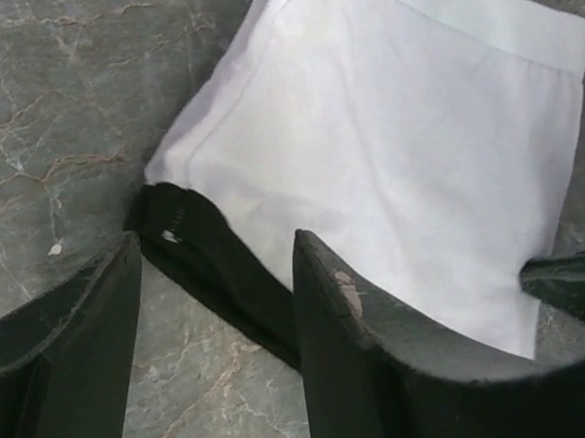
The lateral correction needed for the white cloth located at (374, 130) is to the right.
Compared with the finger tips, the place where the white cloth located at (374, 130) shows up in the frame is higher.
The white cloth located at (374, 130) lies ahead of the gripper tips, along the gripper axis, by 8.6 centimetres.
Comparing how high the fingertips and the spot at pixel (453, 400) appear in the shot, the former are higher.
